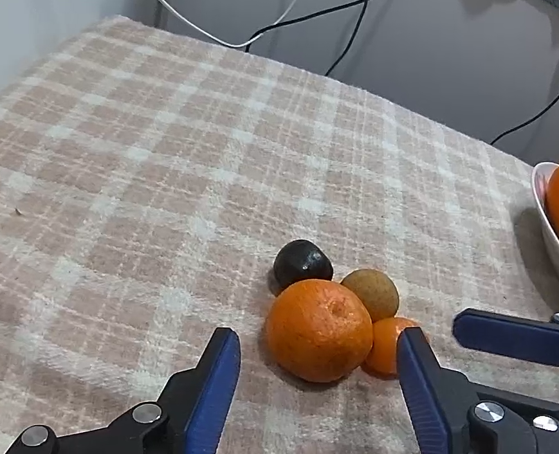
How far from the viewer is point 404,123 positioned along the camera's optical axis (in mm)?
305

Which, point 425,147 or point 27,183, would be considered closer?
point 27,183

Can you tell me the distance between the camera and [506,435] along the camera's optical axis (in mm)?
62

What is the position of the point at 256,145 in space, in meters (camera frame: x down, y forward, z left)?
(-0.049, 0.232, 0.014)

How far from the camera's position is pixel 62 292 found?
0.138 metres

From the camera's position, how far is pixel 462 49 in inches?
16.50

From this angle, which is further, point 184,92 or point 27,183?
point 184,92

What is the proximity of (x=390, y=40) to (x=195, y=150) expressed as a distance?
338 millimetres

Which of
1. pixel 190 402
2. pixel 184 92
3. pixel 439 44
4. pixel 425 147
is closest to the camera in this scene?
pixel 190 402

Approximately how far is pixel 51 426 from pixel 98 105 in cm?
18.4

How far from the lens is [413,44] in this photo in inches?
16.94

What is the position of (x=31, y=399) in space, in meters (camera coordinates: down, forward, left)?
(0.058, 0.108, 0.087)

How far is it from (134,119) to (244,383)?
16.3cm

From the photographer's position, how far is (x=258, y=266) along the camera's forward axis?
17.6cm

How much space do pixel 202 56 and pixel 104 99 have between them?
0.098 metres

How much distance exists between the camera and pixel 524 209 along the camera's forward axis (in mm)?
278

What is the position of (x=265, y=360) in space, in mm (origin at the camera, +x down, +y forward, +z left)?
(51, 145, 6)

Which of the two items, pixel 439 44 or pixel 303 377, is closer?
pixel 303 377

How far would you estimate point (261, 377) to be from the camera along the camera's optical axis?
0.140 m

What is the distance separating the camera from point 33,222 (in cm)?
15.4

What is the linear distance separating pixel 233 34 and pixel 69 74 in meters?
0.277

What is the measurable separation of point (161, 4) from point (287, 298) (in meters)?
0.457

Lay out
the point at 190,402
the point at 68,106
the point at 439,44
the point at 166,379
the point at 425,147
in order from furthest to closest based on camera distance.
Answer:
the point at 439,44 → the point at 425,147 → the point at 68,106 → the point at 166,379 → the point at 190,402
